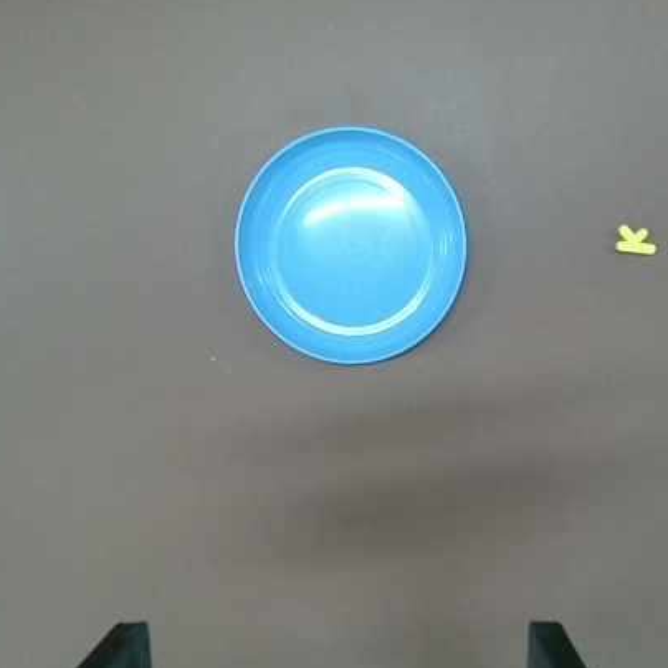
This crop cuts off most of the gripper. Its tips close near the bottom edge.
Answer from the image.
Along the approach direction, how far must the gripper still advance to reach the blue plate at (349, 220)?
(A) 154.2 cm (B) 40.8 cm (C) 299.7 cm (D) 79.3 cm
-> (B) 40.8 cm
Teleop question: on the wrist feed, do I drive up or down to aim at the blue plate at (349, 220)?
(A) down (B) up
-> (B) up
